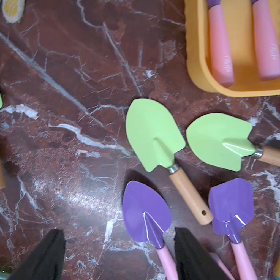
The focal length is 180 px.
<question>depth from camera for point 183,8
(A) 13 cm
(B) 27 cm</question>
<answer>B</answer>
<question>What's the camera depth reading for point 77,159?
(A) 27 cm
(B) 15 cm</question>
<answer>A</answer>
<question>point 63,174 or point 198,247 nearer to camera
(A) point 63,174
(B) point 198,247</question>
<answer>B</answer>
